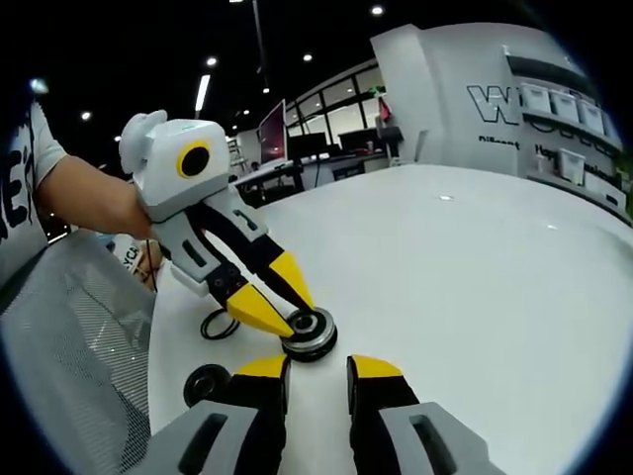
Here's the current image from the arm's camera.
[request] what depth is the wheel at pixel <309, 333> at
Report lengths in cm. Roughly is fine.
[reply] Roughly 14 centimeters.
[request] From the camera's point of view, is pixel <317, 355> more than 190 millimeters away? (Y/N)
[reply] N
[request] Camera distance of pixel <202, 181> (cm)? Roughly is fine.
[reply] It's roughly 13 centimeters from the lens.
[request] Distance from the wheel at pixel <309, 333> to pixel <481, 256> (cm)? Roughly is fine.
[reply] roughly 21 centimeters
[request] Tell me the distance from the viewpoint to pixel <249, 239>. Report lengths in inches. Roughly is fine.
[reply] I'd estimate 6 inches.
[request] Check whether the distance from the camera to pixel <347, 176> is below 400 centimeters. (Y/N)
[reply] Y
